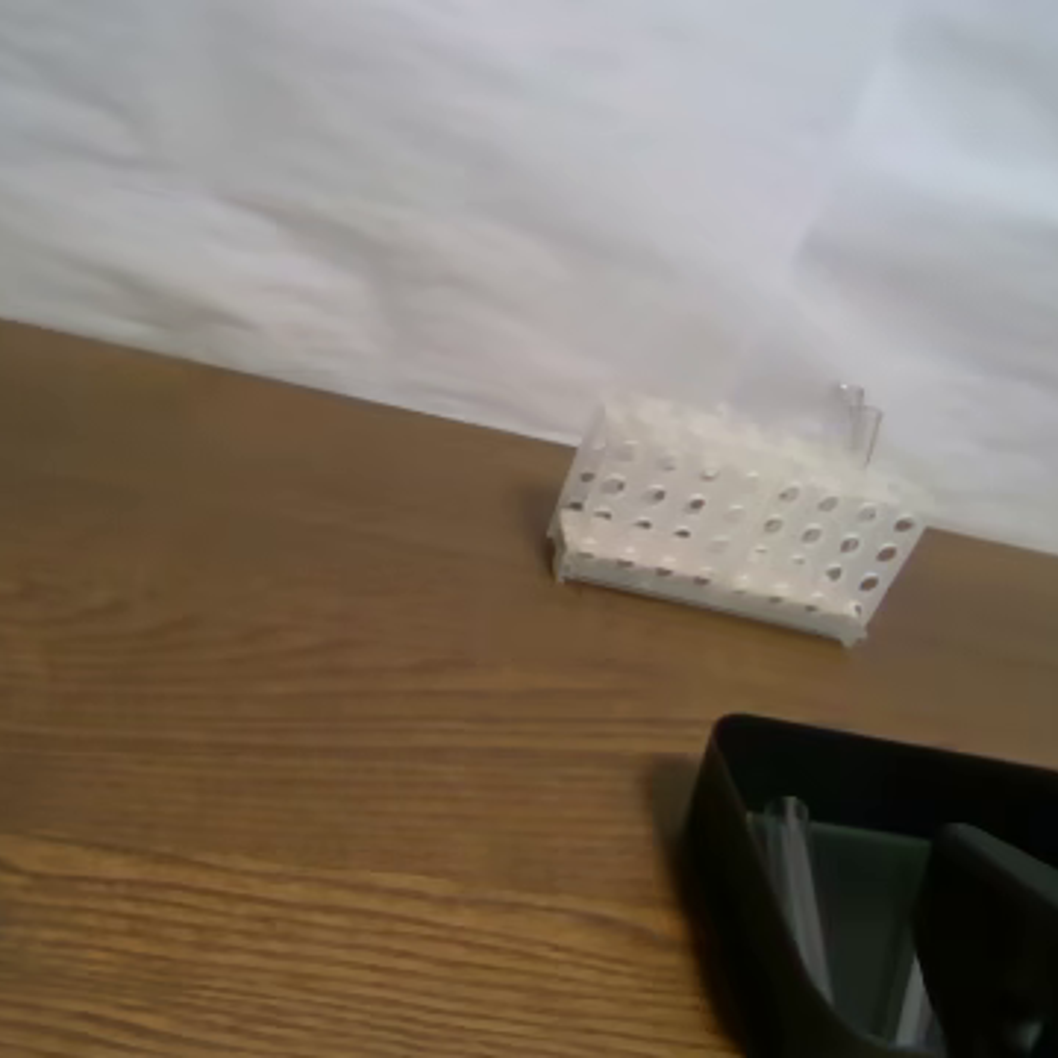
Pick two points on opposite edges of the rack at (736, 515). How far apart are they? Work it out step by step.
Actual size ≈ 19.1 cm
Opposite edges: (577, 456), (921, 534)
Size in pixels = √((921 − 577)² + (534 − 456)²) = 353 px
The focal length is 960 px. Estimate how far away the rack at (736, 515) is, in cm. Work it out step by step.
Depth = focal length × actual size ÷ size in pixels = 960 × 19.1 ÷ 353 = 51.9 cm
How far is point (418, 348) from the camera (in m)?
0.628
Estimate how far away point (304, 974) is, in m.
0.278
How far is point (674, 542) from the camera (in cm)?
50.9
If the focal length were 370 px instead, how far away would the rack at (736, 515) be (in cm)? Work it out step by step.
Depth = focal length × actual size ÷ size in pixels = 370 × 19.1 ÷ 353 = 20.0 cm
